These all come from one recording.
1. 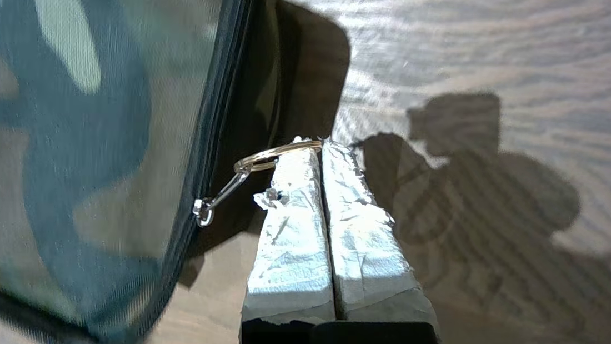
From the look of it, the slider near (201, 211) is fifteen centimetres from the camera.
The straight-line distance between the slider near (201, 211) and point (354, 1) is twenty-one centimetres.
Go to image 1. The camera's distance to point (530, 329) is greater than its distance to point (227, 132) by fourteen centimetres.
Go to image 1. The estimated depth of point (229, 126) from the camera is fifteen centimetres.
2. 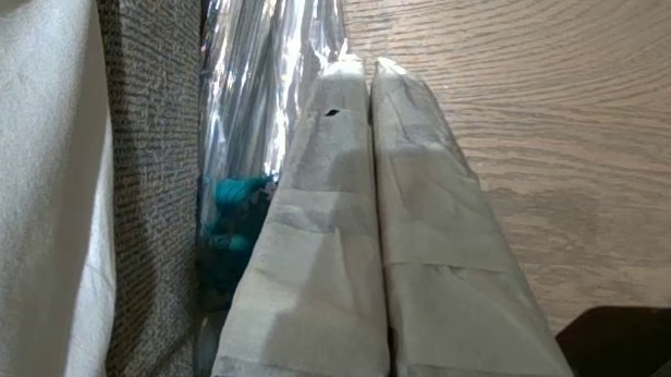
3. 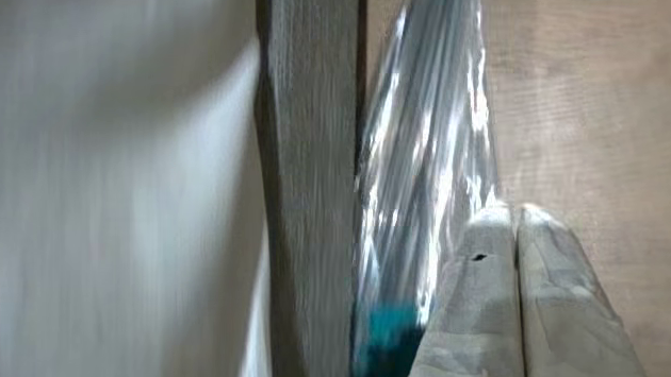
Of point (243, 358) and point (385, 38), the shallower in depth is point (243, 358).
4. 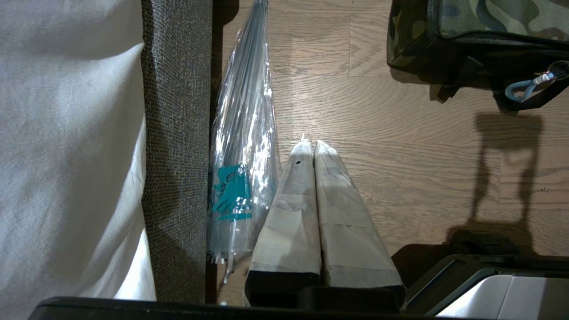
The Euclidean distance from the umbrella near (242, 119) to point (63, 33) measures thirty-eight centimetres.
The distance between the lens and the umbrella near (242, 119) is fifty-five centimetres.
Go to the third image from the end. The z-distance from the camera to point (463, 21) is fifty-eight centimetres.
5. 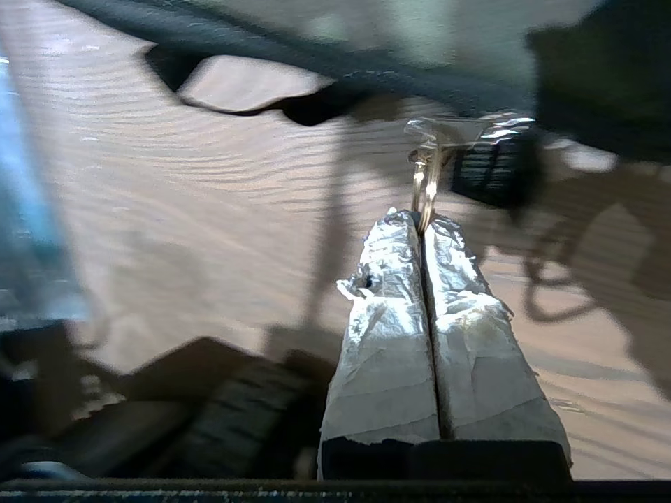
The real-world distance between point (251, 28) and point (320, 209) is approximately twenty-two centimetres.
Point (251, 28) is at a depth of thirteen centimetres.
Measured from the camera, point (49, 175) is forty-nine centimetres away.
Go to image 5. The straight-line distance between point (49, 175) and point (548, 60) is fifty-two centimetres.
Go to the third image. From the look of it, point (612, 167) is fifty-six centimetres from the camera.
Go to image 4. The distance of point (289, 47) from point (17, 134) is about fifty-three centimetres.
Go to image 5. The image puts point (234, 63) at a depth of thirty-four centimetres.
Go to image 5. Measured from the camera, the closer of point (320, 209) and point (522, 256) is point (522, 256).
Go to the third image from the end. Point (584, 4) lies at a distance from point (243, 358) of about forty-seven centimetres.
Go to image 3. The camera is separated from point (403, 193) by fifty-four centimetres.
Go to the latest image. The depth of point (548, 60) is ten centimetres.
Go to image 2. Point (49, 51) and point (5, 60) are two centimetres apart.
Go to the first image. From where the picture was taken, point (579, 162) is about twenty-seven centimetres away.
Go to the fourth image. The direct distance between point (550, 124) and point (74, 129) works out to seventy-eight centimetres.
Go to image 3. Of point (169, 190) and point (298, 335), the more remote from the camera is point (298, 335).
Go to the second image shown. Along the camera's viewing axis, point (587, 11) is fifty-eight centimetres out.
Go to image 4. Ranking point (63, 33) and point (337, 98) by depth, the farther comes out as point (337, 98).
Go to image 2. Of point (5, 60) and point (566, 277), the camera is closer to point (5, 60).
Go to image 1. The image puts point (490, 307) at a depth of twenty-nine centimetres.
